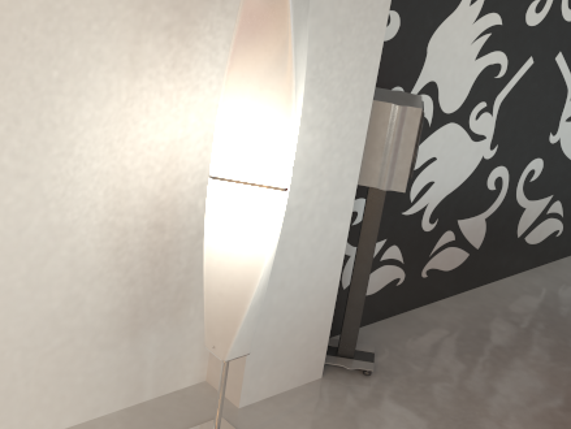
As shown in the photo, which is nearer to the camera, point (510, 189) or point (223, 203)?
point (223, 203)

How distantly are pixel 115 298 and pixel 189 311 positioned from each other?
339 millimetres

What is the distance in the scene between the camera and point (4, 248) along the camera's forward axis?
11.3 ft

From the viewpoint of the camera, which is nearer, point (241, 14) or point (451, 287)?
point (241, 14)

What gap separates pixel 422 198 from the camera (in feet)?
15.3

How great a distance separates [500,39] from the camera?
14.9 feet

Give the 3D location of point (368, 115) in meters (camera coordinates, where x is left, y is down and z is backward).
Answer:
(-0.28, -0.34, -3.93)

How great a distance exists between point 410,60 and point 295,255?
0.87 m

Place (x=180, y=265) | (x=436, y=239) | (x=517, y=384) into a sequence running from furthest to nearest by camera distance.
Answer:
(x=436, y=239) > (x=517, y=384) > (x=180, y=265)

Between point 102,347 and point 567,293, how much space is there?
2407 millimetres

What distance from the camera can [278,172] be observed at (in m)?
3.33

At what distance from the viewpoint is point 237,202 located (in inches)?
133

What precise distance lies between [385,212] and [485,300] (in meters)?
0.87

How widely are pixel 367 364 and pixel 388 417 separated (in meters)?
0.29

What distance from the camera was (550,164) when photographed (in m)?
5.20

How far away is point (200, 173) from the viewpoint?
382 cm

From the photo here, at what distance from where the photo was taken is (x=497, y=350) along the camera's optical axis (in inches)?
187

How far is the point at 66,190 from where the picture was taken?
3.50 m

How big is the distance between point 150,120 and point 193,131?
0.59ft

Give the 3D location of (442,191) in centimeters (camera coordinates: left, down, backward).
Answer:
(-65, -9, -474)

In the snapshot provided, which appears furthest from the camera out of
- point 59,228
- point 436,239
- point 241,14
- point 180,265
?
point 436,239

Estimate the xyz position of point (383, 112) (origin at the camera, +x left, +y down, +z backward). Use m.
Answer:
(-0.34, -0.35, -4.00)

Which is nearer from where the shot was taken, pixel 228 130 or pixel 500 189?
pixel 228 130
